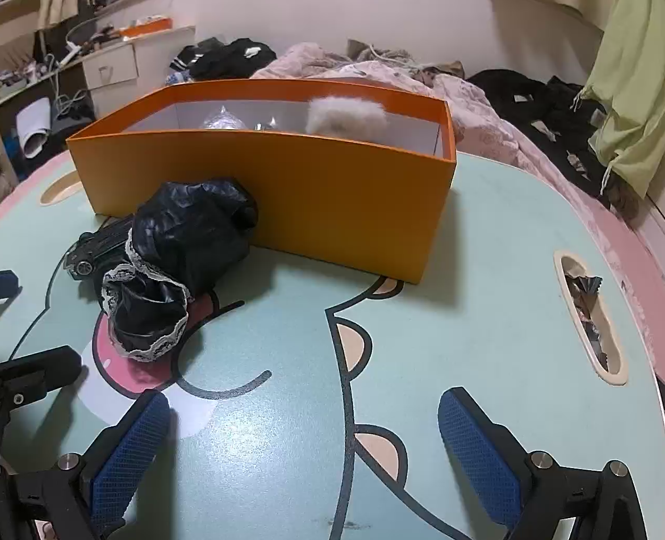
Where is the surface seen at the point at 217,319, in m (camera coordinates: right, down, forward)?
(-0.049, 0.021, 0.132)

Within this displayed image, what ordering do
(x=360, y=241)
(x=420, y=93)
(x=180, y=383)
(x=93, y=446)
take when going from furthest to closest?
(x=420, y=93) > (x=360, y=241) > (x=180, y=383) > (x=93, y=446)

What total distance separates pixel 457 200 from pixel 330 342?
15.0 centimetres

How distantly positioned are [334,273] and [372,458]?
0.288 ft

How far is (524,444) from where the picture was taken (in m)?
0.097

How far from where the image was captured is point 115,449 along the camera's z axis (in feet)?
0.197

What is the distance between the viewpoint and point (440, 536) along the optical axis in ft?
0.241

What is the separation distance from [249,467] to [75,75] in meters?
1.867

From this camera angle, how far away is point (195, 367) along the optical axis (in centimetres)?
11.4

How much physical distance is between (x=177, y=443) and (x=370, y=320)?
92mm

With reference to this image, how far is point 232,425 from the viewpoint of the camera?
0.099 m

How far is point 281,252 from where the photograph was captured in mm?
165

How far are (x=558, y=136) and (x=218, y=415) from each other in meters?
1.222

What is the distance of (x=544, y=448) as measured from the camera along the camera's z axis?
9.5 cm

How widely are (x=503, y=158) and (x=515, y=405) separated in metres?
0.579

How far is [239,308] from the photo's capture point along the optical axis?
13.7cm

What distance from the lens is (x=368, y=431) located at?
0.102 meters

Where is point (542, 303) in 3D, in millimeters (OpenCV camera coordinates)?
(118, 16, 151)

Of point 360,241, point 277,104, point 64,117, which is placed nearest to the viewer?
point 360,241

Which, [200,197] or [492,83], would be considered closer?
[200,197]

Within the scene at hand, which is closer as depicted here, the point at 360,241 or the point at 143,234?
the point at 143,234

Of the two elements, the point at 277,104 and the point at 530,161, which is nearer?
the point at 277,104

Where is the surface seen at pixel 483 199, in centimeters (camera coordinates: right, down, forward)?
(11.5, -5.5, 22.3)
